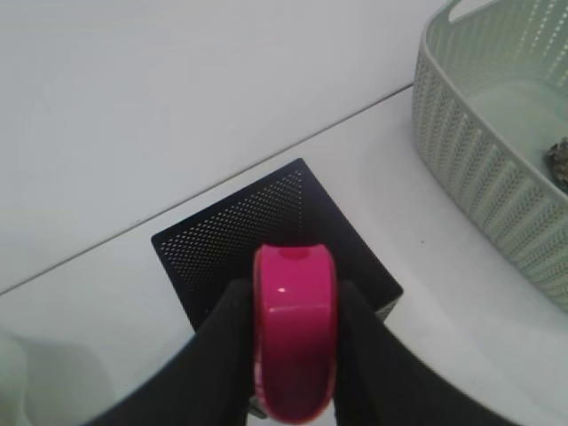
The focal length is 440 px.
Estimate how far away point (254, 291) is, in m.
0.111
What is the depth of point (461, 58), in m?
0.296
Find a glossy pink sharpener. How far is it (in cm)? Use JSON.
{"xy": [295, 341], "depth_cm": 10.1}
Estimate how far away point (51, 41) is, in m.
0.382
